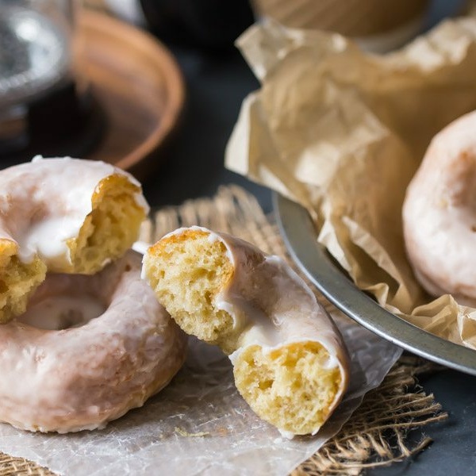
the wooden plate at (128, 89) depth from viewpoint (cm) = 71.0
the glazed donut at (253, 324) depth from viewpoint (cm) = 43.7
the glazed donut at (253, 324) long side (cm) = 7.8
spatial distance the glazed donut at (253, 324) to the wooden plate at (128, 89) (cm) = 30.1
